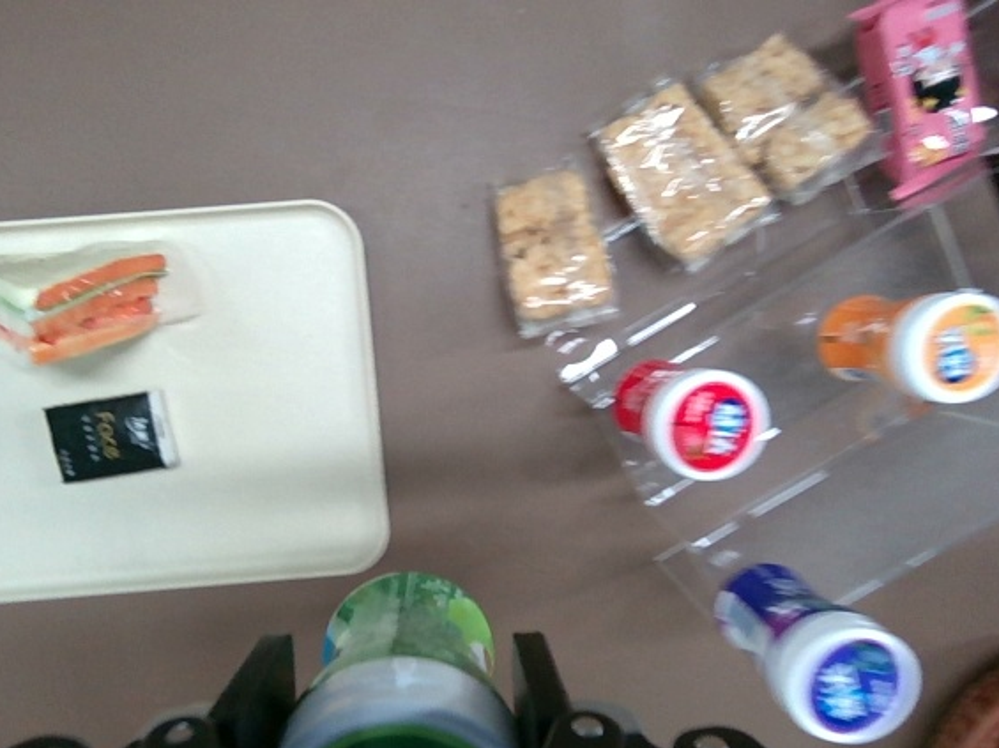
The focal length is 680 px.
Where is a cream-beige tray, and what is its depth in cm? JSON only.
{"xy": [230, 513], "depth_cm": 50.1}
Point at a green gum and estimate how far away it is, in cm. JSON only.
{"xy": [404, 709], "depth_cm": 12.5}
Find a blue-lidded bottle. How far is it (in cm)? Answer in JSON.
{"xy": [824, 665], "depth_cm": 28.7}
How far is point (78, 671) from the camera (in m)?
0.518
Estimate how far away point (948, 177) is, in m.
0.423
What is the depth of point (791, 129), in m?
0.428
